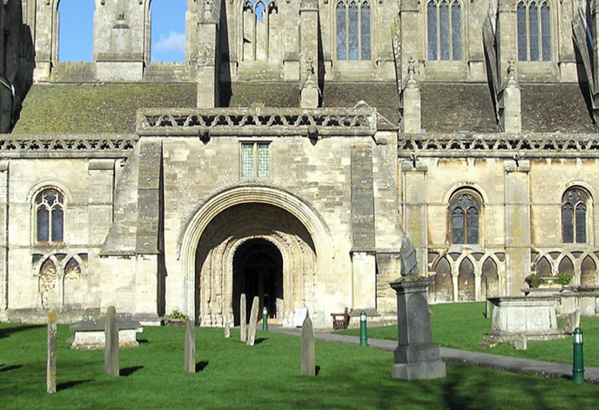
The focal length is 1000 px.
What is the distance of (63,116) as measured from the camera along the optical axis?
41871 millimetres

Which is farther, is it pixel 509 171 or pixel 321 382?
pixel 509 171

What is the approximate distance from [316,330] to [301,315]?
4.58ft

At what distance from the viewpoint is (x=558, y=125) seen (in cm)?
4135

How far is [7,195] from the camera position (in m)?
40.0

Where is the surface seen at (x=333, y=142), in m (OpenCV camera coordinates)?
(1.13, -2.06, 32.67)

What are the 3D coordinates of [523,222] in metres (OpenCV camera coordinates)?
(8.92, 0.70, 39.35)

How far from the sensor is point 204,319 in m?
33.3

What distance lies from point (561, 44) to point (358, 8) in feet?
31.6

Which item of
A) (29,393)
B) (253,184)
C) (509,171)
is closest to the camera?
(29,393)

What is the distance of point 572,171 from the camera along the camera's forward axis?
3971cm

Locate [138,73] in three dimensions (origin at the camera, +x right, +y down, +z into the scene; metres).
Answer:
(-7.22, -5.92, 45.21)

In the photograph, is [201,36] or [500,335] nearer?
[500,335]

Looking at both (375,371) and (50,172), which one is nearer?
(375,371)

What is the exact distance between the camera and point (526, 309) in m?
22.9

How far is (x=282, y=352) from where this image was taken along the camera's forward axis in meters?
21.5

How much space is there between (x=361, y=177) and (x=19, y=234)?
1538 cm

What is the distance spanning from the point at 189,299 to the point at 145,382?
15.5m

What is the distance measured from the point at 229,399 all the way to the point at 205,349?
27.2 ft

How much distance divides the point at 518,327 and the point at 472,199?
1769 cm

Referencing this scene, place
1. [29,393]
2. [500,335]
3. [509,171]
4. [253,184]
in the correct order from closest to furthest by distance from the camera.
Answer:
[29,393] → [500,335] → [253,184] → [509,171]

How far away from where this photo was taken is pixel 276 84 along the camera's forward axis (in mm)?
44421

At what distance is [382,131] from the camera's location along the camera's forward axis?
36.6 metres
